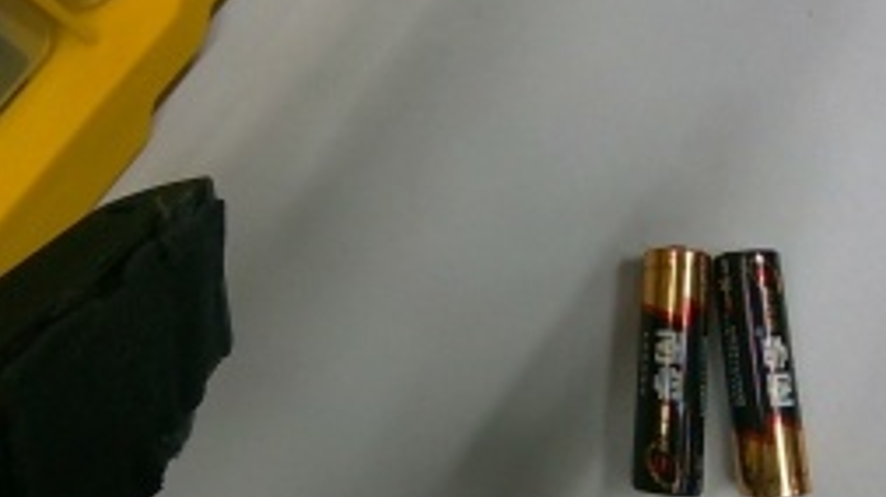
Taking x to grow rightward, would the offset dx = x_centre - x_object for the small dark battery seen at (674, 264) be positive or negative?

negative

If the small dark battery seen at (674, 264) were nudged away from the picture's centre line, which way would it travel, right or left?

right

